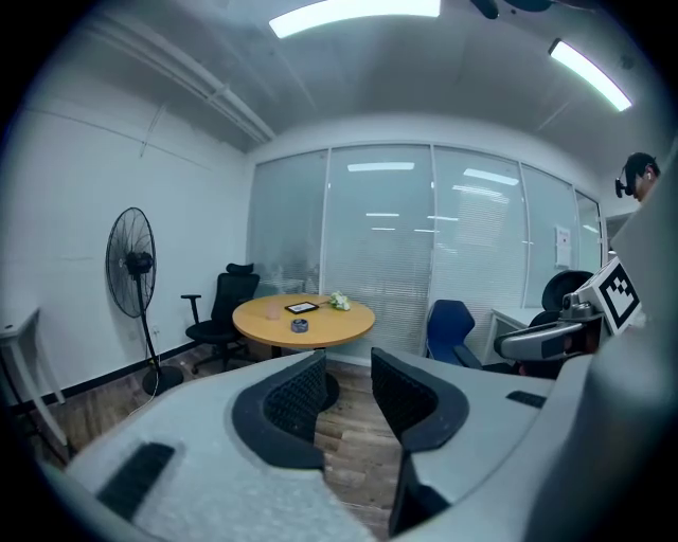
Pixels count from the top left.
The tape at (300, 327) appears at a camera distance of 29.6 in.
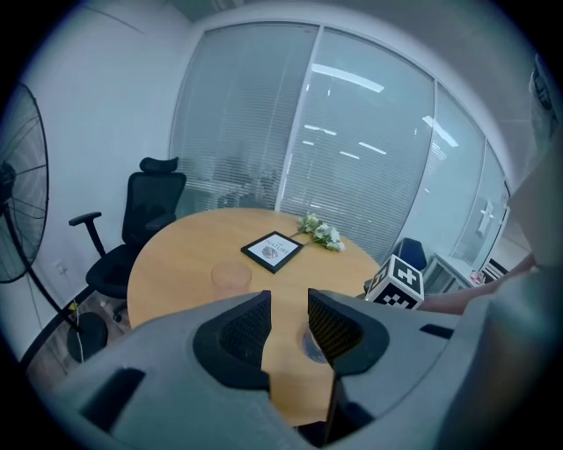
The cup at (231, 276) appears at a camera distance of 9.2 in.
